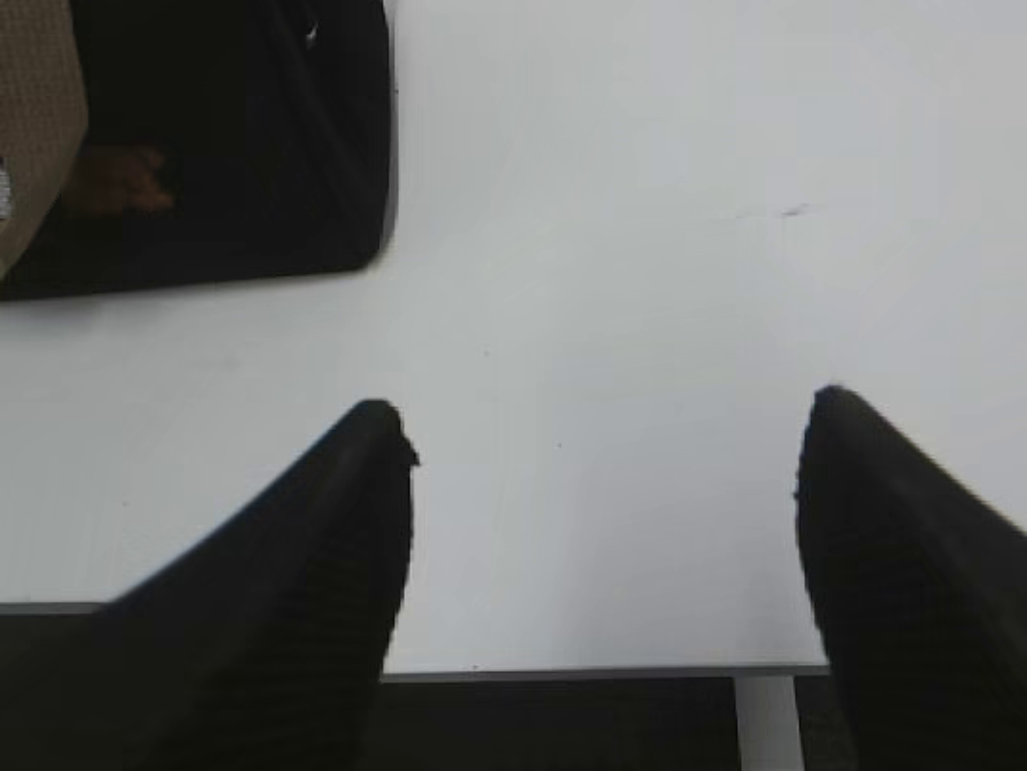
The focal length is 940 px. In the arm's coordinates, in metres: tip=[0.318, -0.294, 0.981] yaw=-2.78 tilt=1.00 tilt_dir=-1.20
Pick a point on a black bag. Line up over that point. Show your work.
Black bag: pixel (232, 23)
Going straight down, the gripper lands at: (616, 720)
Error right in the image ≈ -0.112 m
Error up in the image ≈ 0.179 m
Image right, in the arm's axes = (cos(yaw), sin(yaw)) = (cos(-2.78), sin(-2.78)) = (-0.935, -0.354)
Image up, in the arm's axes = (-sin(yaw), cos(yaw)) = (0.354, -0.935)
Move = error right × image right + error up × image up = -0.112 × (-0.935, -0.354) + 0.179 × (0.354, -0.935) = (0.168, -0.128) m
Target = tip + move = (0.318, -0.294) + (0.168, -0.128) = (0.486, -0.422) m
Distance to move = √(0.168² + (-0.128)²) = 0.211 m
Already lined up (within 0.02 m)? 0.211 ≥ 0.02, so no
